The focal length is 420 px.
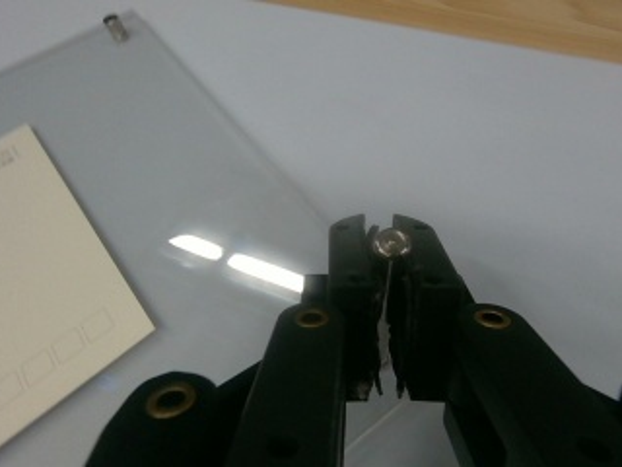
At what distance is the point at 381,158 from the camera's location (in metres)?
0.172

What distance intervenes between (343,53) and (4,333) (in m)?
0.184

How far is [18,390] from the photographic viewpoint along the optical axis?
142 millimetres

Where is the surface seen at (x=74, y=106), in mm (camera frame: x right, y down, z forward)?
(-116, -63, 215)

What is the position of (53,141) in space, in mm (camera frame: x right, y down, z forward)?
(-120, -43, 203)

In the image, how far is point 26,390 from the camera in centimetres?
14.1

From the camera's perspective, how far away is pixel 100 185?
0.184 metres

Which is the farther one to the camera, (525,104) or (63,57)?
(63,57)

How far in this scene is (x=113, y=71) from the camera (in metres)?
0.226

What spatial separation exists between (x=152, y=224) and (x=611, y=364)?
6.50 inches

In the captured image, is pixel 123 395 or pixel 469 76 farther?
pixel 469 76

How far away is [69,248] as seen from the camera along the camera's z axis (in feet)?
0.555

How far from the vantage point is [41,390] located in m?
0.140

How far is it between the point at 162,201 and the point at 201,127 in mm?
42

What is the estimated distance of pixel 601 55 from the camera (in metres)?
0.212

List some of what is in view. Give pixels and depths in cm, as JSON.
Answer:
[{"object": "stud", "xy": [391, 242], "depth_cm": 9.1}]

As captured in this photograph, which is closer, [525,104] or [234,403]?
[234,403]

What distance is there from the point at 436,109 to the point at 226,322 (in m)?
0.124
